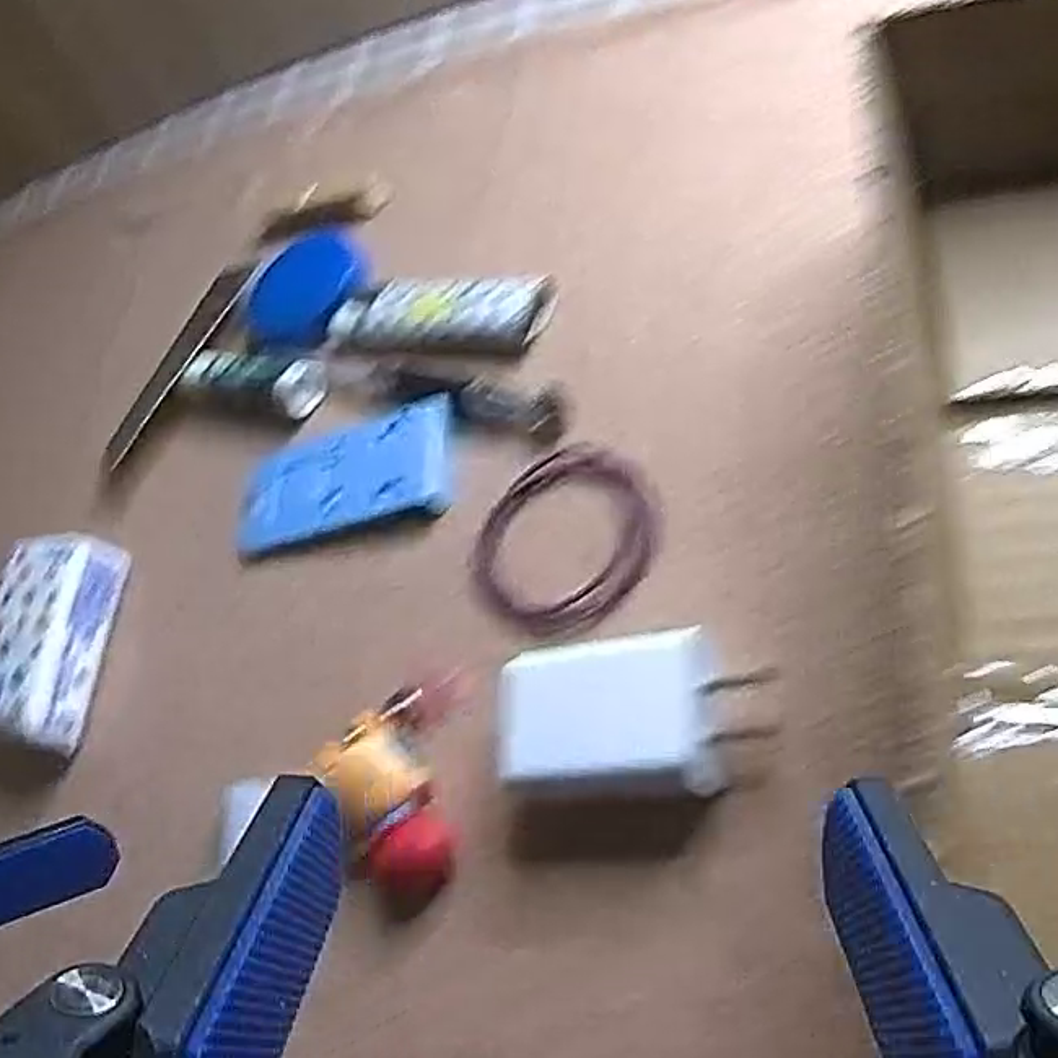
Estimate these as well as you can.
If a cover slid in from the right edge of the image, would the white charger be hidden before or after the blue pouch?
a. before b. after

a

If someone accidentally deleted half the image and the blue pouch vanished, which half went, right or left?
a. left b. right

a

If you rotated this photo by 180 degrees, would the tissue pack be the higher of the two, compared with the blue pouch?
a. yes b. no

a

Does a band rising from the image's bottom edge touch the blue pouch before it touches the white charger?
a. no b. yes

a

If this photo were printed as a transparency, would the tissue pack appear on the left or right when viewed face-down?
a. right b. left

a

